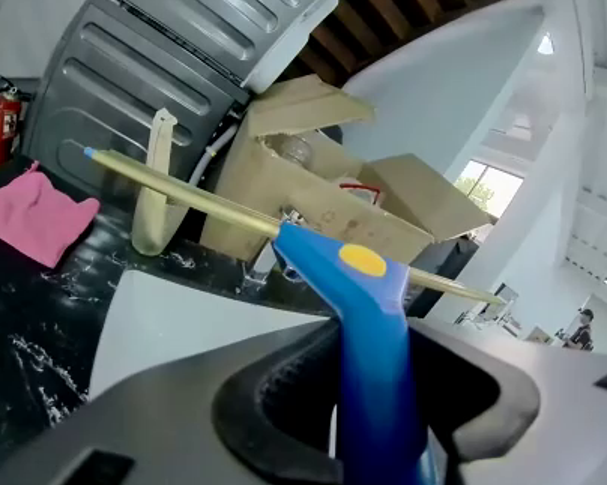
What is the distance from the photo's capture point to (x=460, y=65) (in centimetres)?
85.9

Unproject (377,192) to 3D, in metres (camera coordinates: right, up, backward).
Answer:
(0.184, 0.124, -0.536)

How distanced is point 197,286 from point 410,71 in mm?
1797

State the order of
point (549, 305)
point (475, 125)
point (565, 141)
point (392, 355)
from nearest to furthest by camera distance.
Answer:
1. point (392, 355)
2. point (475, 125)
3. point (565, 141)
4. point (549, 305)

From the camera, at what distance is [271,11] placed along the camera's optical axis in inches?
16.13

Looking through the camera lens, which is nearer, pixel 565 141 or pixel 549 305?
pixel 565 141

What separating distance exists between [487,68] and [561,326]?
612.0cm

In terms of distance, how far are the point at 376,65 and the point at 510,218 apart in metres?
1.831

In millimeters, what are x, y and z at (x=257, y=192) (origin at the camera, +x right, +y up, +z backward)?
(-87, 91, -427)

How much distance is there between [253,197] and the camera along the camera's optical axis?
1.418 feet

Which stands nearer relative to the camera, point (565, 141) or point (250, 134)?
point (250, 134)

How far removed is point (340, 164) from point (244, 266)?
68.8cm

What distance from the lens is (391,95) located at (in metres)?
1.299

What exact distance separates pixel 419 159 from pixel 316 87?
23.92 inches

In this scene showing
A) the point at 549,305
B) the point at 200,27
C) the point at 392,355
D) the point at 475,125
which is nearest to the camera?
the point at 392,355

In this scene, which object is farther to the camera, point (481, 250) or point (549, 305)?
point (549, 305)

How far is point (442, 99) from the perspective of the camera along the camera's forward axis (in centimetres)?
91.2

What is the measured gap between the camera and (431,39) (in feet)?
3.746

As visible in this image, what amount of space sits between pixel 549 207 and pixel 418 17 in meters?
1.669

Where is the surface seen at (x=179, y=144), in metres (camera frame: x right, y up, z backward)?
(-0.333, 0.239, -0.551)

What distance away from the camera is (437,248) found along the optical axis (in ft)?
3.966

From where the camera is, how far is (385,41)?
4.210ft

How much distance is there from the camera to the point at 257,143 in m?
0.398
